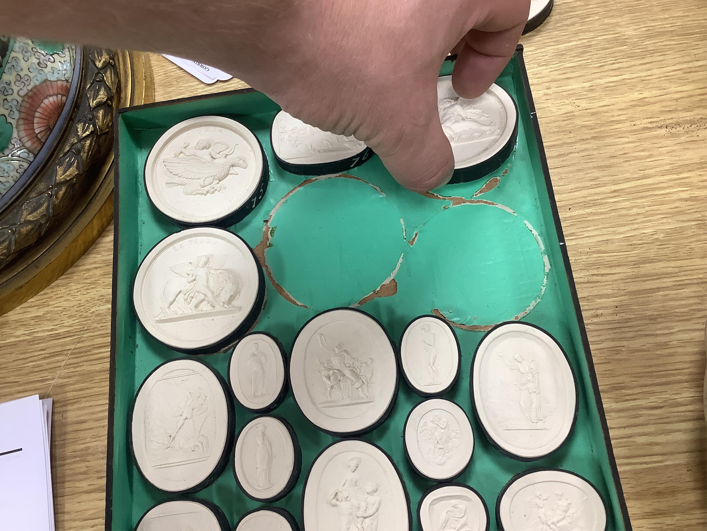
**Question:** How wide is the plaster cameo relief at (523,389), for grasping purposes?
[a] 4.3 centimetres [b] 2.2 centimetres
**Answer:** a

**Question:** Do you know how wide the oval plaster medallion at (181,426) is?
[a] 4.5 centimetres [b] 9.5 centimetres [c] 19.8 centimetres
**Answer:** a

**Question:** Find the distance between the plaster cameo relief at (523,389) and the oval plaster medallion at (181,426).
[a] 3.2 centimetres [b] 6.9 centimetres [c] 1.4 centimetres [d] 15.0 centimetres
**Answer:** d

